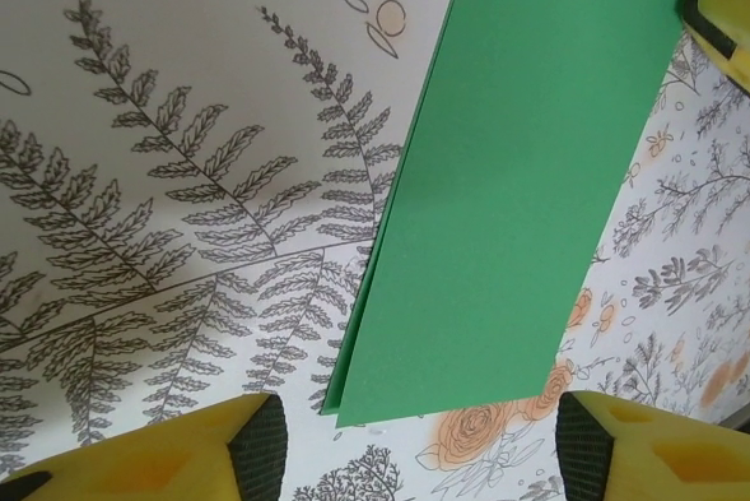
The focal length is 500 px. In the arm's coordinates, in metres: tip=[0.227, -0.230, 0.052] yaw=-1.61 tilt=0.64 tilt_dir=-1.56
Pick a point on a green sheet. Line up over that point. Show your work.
Green sheet: at (562, 28)
Spot straight below the gripper: (322, 319)
Error right in the picture ≈ 0.078 m
Error up in the picture ≈ 0.064 m
Picture right, in the arm's axes = (cos(yaw), sin(yaw)) = (cos(-1.61), sin(-1.61)) = (-0.039, -0.999)
Picture up, in the arm's axes = (-sin(yaw), cos(yaw)) = (0.999, -0.039)
Move = error right * picture right + error up * picture up = 0.078 * (-0.039, -0.999) + 0.064 * (0.999, -0.039) = (0.061, -0.080) m
Target = tip + move = (0.227, -0.230) + (0.061, -0.080) = (0.288, -0.310) m
Length of the move = sqrt(0.061^2 + (-0.080)^2) = 0.101 m
Lined up to begin with (within 0.02 m)? 0.101 >= 0.02, so no
